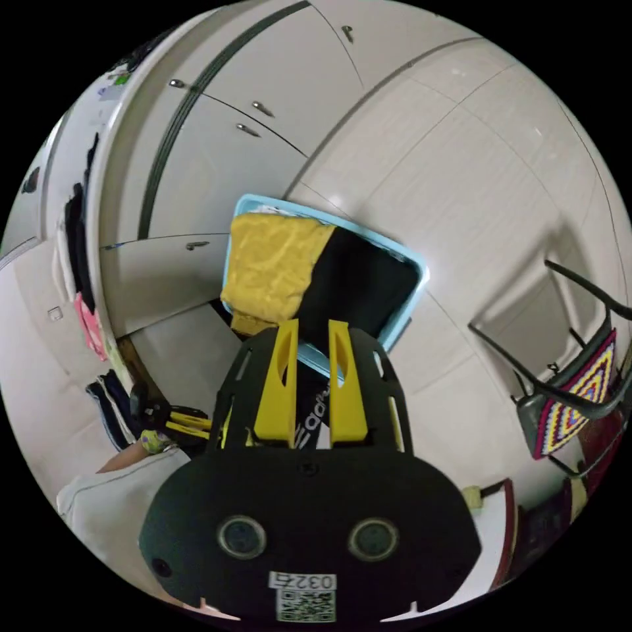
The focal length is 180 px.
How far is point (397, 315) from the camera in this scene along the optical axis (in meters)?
0.337

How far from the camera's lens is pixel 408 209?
0.478 meters

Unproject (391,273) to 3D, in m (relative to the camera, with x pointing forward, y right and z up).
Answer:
(0.320, 0.141, 0.090)

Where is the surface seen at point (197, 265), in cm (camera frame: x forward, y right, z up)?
(50.8, -37.6, 18.1)

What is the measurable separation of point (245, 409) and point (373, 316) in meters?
0.335

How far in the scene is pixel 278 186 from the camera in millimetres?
507

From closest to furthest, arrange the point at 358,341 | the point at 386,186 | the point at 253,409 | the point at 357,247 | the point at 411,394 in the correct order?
the point at 253,409 → the point at 358,341 → the point at 357,247 → the point at 386,186 → the point at 411,394

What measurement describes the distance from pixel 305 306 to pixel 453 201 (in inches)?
22.31

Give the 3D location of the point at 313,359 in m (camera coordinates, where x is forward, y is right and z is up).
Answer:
(0.482, -0.003, -0.098)

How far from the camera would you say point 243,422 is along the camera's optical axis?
0.061m

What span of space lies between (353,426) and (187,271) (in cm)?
62.6

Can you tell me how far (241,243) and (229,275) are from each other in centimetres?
9.7

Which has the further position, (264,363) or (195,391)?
(195,391)

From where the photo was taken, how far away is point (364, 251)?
1.104 ft

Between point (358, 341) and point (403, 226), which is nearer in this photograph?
point (358, 341)

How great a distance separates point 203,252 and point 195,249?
0.033 meters

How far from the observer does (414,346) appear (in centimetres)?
63.2

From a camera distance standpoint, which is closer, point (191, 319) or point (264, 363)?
point (264, 363)

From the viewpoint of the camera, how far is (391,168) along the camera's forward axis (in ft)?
1.452

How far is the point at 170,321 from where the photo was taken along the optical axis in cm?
56.2

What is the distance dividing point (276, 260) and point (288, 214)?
0.125 metres

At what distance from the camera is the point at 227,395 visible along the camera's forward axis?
0.070m

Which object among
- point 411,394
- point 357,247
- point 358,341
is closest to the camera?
point 358,341
